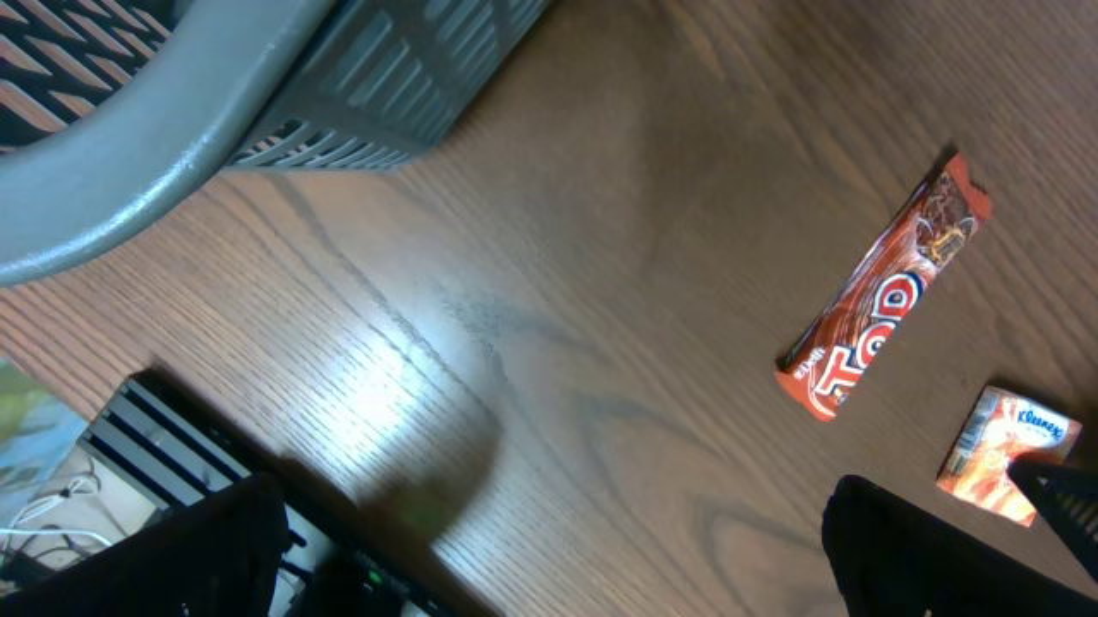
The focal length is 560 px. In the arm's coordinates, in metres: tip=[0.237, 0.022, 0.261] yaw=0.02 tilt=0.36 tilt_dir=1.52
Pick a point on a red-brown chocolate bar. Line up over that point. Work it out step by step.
Red-brown chocolate bar: at (944, 215)
Where the gripper would land: (540, 318)
Error right in the image ≈ 0.256 m
Error up in the image ≈ 0.072 m
Image right, in the arm's axes = (cos(yaw), sin(yaw)) = (cos(0.02), sin(0.02)) = (1.000, 0.020)
Image up, in the arm's axes = (-sin(yaw), cos(yaw)) = (-0.020, 1.000)
Move = error right × image right + error up × image up = 0.256 × (1.000, 0.020) + 0.072 × (-0.020, 1.000) = (0.255, 0.077) m
Target = tip + move = (0.237, 0.022) + (0.255, 0.077) = (0.492, 0.099) m
Length of the move = √(0.255² + 0.077²) = 0.266 m
Lined up to begin with (within 0.02 m)? 0.266 ≥ 0.02, so no
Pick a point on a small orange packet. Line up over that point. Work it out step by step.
Small orange packet: at (1013, 429)
Where the gripper would land: (540, 318)
Error right in the image ≈ 0.311 m
Error up in the image ≈ -0.067 m
Image right, in the arm's axes = (cos(yaw), sin(yaw)) = (cos(0.02), sin(0.02)) = (1.000, 0.020)
Image up, in the arm's axes = (-sin(yaw), cos(yaw)) = (-0.020, 1.000)
Move = error right × image right + error up × image up = 0.311 × (1.000, 0.020) + (-0.067) × (-0.020, 1.000) = (0.312, -0.061) m
Target = tip + move = (0.237, 0.022) + (0.312, -0.061) = (0.549, -0.039) m
Length of the move = √(0.312² + (-0.061)²) = 0.318 m
Lined up to begin with (within 0.02 m)? 0.318 ≥ 0.02, so no
